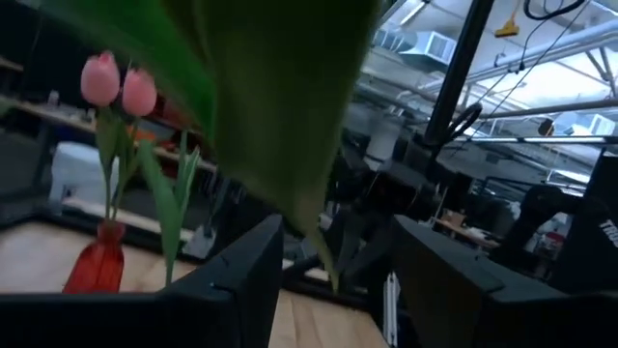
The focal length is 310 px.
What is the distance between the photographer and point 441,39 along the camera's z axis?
3897mm

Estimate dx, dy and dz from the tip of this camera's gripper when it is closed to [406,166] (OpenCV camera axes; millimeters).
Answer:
(93, -30, 228)

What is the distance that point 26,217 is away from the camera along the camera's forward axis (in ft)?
1.925

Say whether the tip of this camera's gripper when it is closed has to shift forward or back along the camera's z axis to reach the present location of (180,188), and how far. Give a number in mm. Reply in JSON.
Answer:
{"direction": "forward", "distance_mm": 175}

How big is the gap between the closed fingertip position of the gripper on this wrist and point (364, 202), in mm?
217

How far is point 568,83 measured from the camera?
3.966 meters

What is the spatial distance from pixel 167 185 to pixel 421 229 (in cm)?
22.5

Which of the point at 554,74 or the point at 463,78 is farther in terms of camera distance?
the point at 554,74

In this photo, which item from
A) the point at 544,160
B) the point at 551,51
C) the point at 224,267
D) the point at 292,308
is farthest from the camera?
the point at 544,160

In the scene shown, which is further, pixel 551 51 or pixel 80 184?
pixel 551 51

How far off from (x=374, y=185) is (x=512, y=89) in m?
4.970

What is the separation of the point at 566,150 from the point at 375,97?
2976mm

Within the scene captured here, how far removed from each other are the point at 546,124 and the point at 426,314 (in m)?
5.753

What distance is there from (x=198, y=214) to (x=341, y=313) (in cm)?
305.7

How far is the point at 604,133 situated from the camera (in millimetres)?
4255

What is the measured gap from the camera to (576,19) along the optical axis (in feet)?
10.411

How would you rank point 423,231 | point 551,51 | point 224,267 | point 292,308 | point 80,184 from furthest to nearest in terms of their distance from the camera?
point 551,51 > point 80,184 > point 292,308 > point 423,231 > point 224,267

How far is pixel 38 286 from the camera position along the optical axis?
43.8cm

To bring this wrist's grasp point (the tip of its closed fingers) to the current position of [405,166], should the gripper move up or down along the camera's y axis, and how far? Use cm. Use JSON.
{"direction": "up", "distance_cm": 3.0}

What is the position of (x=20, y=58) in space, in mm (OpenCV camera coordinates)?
(-2849, -1160, 3041)

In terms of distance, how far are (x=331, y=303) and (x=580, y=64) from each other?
4768mm

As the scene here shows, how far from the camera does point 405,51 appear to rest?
3993 millimetres

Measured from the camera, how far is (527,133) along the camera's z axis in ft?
15.483

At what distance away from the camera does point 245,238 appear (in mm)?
85

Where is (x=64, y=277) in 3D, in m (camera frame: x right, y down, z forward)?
(-0.378, 0.155, 0.473)

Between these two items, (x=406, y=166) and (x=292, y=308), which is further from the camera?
(x=292, y=308)

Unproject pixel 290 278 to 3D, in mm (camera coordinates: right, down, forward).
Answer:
(-47, 229, 702)
